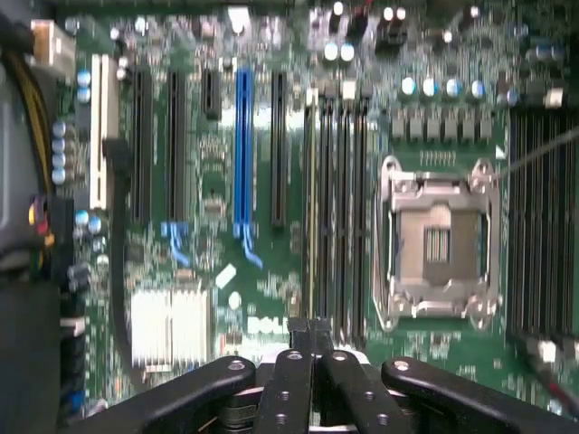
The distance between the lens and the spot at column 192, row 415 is 86 millimeters.
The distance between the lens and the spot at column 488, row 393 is 86 millimeters.
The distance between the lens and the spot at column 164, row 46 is 214 millimeters.
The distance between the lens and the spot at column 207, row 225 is 215 millimeters.
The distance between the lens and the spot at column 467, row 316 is 215 millimeters.
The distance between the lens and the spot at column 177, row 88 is 209 millimeters.
